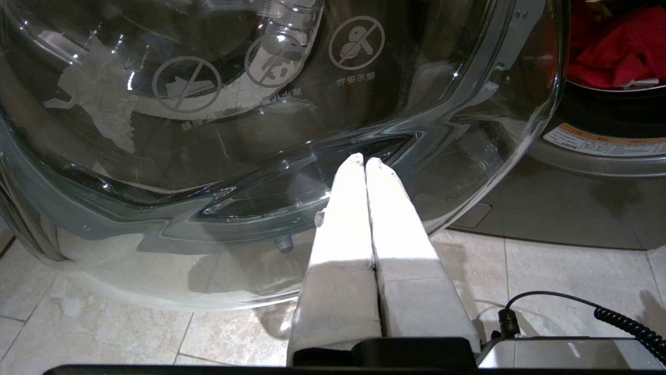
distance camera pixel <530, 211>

67.6 cm or so.

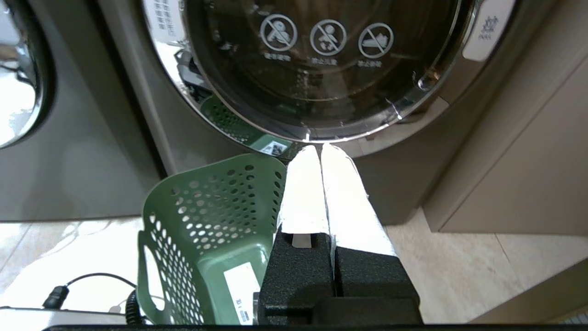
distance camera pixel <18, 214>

76.4 cm or so.

